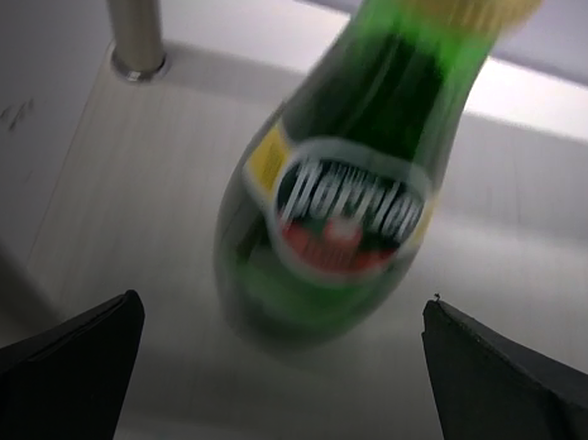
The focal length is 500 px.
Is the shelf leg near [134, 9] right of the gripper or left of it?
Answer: Left
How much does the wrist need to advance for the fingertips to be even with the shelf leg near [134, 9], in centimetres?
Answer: 14.8 cm
